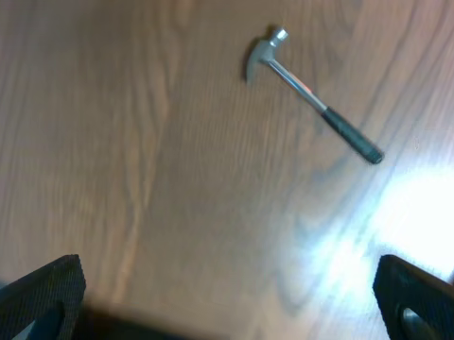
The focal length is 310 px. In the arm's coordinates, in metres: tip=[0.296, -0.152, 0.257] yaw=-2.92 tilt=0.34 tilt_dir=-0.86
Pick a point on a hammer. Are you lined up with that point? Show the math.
Hammer: at (262, 56)
Where the gripper would land: (265, 168)
Error right in the image ≈ -0.005 m
Error up in the image ≈ 0.123 m
Image right, in the arm's axes = (cos(yaw), sin(yaw)) = (cos(-2.92), sin(-2.92)) = (-0.976, -0.220)
Image up, in the arm's axes = (-sin(yaw), cos(yaw)) = (0.220, -0.976)
Move = error right × image right + error up × image up = -0.005 × (-0.976, -0.220) + 0.123 × (0.220, -0.976) = (0.032, -0.119) m
Target = tip + move = (0.296, -0.152) + (0.032, -0.119) = (0.328, -0.271) m
Distance to move = √(0.032² + (-0.119)²) = 0.123 m
Lined up (within 0.02 m)? 0.123 ≥ 0.02, so no
